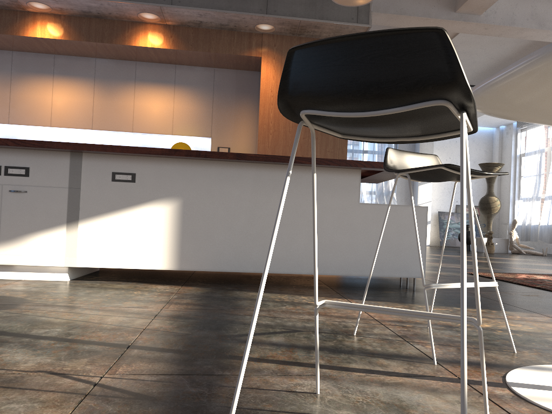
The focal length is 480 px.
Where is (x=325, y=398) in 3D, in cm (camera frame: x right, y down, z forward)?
(8, 49, 130)

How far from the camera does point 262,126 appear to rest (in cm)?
562

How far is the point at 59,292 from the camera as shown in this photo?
9.44ft

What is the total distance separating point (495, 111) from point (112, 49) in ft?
17.0

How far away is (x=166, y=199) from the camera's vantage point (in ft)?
11.2

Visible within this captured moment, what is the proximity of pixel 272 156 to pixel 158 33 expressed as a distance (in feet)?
9.97

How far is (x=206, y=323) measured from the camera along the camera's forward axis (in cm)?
220

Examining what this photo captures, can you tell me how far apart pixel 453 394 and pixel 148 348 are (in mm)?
1045

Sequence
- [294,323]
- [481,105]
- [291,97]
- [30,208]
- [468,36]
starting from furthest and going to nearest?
[468,36] > [30,208] > [294,323] > [481,105] > [291,97]

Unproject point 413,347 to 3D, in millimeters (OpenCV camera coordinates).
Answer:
(469, 521, 1915)

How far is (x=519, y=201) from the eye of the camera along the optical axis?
14236mm

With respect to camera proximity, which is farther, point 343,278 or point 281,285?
point 343,278

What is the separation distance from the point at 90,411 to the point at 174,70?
5.52 meters

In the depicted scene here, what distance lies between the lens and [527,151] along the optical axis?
46.4 feet

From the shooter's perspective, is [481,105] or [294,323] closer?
[481,105]

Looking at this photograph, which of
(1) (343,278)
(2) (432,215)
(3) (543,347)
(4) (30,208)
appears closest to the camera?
(3) (543,347)

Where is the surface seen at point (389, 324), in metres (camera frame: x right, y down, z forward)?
(0.46, 0.53, 2.35)

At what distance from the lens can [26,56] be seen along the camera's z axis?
5.83 metres

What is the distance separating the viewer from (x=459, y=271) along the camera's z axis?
225 inches

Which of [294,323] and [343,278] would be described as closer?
[294,323]

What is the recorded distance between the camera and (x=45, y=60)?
585 cm

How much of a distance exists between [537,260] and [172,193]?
26.3 feet

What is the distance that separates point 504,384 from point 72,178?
2999 millimetres
